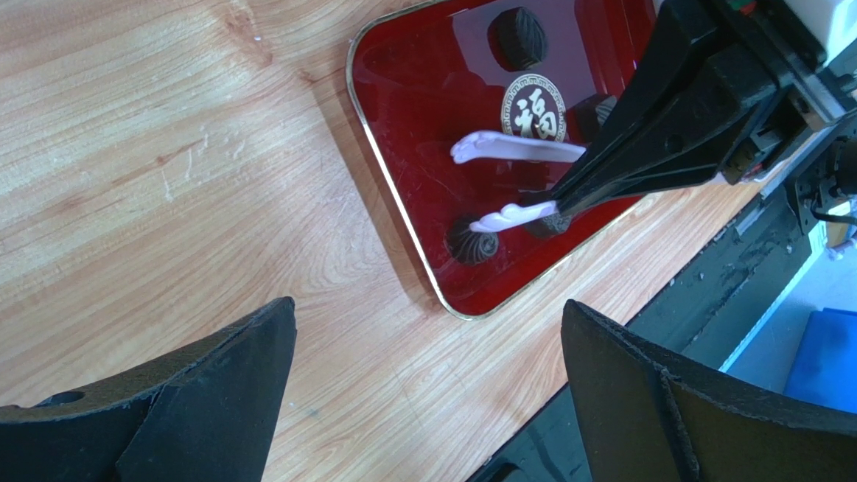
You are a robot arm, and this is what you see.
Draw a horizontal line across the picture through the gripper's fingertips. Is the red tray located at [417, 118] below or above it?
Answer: above
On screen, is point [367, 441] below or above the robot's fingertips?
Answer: below
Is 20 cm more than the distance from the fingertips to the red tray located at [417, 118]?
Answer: yes
